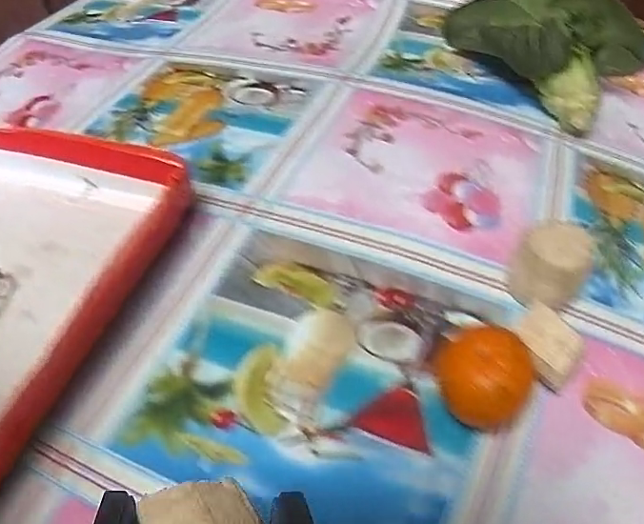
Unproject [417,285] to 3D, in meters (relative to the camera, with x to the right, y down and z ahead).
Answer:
(0.041, 0.009, 0.249)

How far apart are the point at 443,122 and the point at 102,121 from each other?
0.210 meters

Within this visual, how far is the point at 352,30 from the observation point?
1.426ft

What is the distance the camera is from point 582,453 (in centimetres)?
19.5

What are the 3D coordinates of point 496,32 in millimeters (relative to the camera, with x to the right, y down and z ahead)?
(121, -153, 359)

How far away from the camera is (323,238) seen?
268 mm

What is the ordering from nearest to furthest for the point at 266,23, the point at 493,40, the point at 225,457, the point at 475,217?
the point at 225,457
the point at 475,217
the point at 493,40
the point at 266,23

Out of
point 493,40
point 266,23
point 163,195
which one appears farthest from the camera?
point 266,23

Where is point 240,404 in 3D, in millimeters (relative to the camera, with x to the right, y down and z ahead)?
(-29, 52, 207)

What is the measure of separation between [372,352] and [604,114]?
0.880 ft

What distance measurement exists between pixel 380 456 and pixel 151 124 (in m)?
0.244

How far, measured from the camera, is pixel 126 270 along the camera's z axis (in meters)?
0.219

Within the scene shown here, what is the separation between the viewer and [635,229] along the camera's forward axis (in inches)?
11.19

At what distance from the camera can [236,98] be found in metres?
0.359

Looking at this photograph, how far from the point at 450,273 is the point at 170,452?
0.140 metres

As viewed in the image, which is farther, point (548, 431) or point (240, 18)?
point (240, 18)

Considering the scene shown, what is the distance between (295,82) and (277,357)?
21.6 centimetres

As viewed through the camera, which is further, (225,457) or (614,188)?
(614,188)

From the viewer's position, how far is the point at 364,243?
26.6 cm

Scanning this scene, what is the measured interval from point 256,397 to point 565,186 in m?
0.208

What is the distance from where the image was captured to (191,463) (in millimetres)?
189

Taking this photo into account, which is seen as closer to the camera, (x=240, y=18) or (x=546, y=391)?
(x=546, y=391)

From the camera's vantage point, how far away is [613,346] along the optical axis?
229 millimetres
